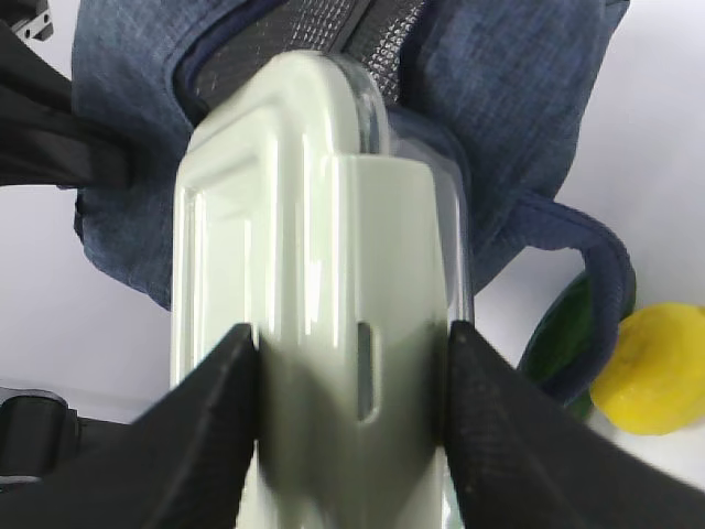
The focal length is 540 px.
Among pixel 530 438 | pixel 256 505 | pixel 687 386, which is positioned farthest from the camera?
pixel 687 386

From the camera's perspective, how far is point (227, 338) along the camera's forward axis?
105mm

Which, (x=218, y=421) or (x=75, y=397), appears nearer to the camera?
(x=218, y=421)

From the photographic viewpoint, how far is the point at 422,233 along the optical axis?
0.341ft

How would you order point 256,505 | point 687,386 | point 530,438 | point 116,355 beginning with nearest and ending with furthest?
1. point 530,438
2. point 256,505
3. point 687,386
4. point 116,355

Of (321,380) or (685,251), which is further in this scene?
(685,251)

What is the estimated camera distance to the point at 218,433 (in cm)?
8.1

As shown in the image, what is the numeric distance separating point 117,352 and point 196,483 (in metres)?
1.01

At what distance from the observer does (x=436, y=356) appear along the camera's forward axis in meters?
0.11

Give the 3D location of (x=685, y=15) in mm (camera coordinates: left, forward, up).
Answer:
(-204, 335, 141)

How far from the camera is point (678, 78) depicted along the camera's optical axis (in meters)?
0.33

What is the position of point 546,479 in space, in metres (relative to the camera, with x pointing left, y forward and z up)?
(-0.023, 0.064, -0.028)

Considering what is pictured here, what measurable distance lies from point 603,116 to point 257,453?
0.33 metres

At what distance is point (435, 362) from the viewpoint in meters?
0.11

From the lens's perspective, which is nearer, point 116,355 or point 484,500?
point 484,500

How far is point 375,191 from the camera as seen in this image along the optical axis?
0.321 feet

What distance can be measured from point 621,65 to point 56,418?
588mm

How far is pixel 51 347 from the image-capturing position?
0.94 meters

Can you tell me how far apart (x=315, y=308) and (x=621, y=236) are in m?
0.28

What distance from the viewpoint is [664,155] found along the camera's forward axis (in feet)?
1.04

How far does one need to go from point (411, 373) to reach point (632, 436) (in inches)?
9.35

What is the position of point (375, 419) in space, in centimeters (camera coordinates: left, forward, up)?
(-0.4, 9.6, -3.1)
